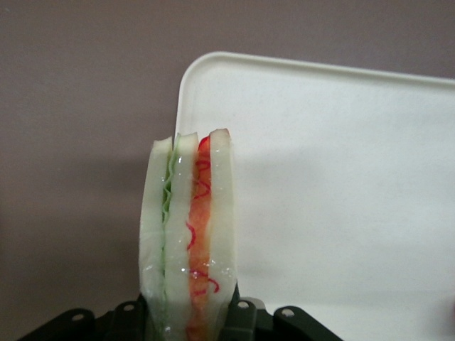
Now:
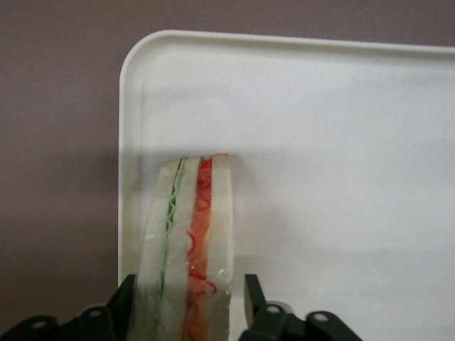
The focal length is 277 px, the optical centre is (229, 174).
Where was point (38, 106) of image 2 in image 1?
[110, 103]
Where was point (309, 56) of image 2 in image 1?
[325, 77]
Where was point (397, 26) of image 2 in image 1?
[391, 59]
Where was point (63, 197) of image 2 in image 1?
[123, 176]
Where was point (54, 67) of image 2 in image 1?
[126, 73]
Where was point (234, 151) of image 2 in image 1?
[263, 146]
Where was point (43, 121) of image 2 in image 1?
[113, 115]
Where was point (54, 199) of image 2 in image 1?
[116, 177]
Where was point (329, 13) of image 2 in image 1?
[341, 46]
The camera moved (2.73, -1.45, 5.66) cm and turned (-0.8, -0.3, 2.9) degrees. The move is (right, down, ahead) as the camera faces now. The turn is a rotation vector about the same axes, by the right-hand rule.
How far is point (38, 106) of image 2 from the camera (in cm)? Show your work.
Same point in image 1: (110, 103)
Lens distortion: small
Corrected for the turn = (110, 103) rotated by (0.8, 0.3, -2.9) degrees = (108, 105)
Shift in x = 108 - 38 = 70 px
Pixels from centre = 108 - 229 = -121 px
Depth = (focal length * move right - pixels from centre * move ahead) / shift = (277 * 2.73 - (-121) * 5.66) / 70 = (756.21 - (-684.86)) / 70 = 1441.07 / 70 = 20.6 cm
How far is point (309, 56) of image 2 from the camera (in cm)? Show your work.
Same point in image 1: (325, 77)
Lens distortion: small
Corrected for the turn = (325, 77) rotated by (0.8, 0.3, -2.9) degrees = (322, 68)
Shift in x = 322 - 309 = 13 px
Pixels from centre = 322 - 229 = 93 px
Depth = (focal length * move right - pixels from centre * move ahead) / shift = (277 * 2.73 - 93 * 5.66) / 13 = (756.21 - 526.38) / 13 = 229.83 / 13 = 17.7 cm
